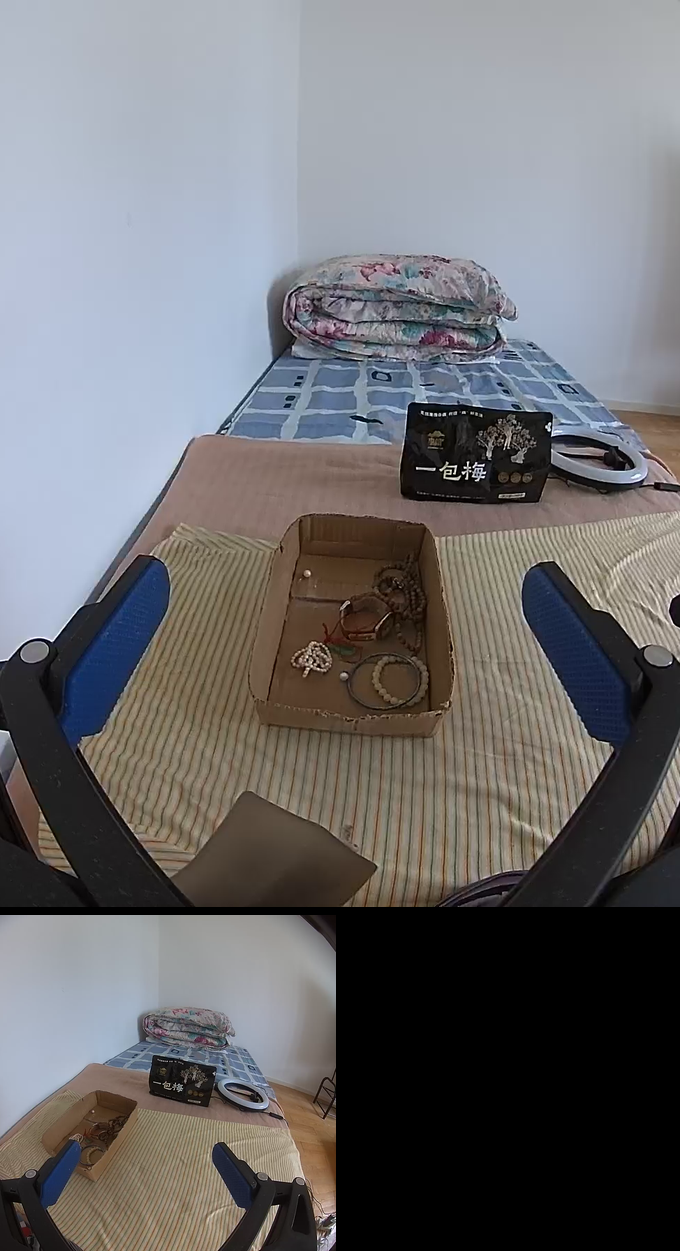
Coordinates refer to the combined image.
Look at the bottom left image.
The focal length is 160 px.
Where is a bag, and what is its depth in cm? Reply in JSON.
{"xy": [183, 1084], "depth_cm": 55.4}
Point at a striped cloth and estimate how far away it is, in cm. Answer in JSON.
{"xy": [170, 1173], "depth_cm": 33.4}
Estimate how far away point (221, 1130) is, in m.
0.441
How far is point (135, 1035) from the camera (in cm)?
123.9
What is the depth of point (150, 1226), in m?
0.228
